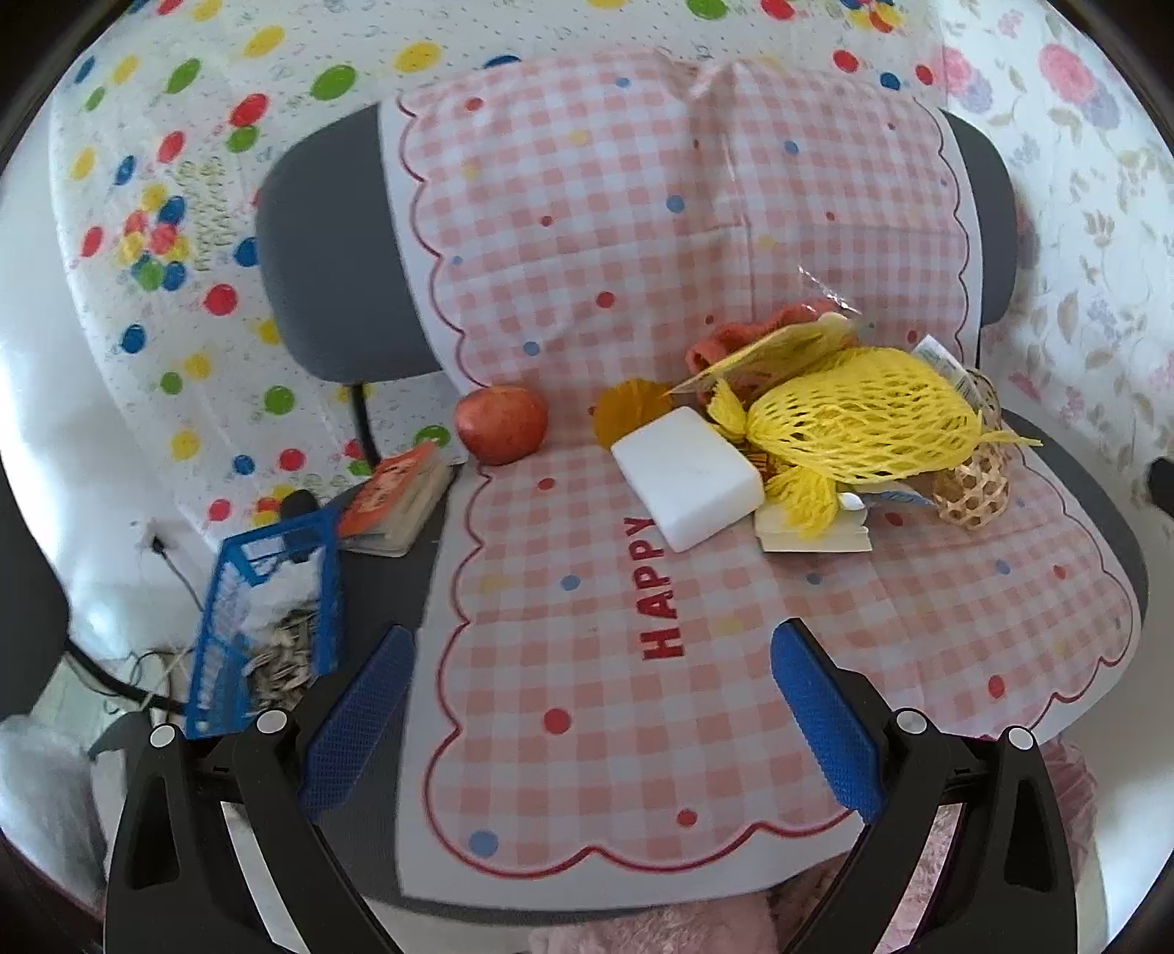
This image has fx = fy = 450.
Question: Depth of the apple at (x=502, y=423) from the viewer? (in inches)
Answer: 14.7 in.

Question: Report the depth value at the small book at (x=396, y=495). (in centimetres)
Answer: 33.2 cm.

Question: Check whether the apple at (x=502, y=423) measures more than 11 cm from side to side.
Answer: No.

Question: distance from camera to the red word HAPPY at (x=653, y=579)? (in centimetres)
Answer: 27.2 cm.

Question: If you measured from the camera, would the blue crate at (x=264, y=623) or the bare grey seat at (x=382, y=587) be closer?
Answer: The blue crate.

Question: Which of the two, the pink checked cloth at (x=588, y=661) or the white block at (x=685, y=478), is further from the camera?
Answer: The white block.

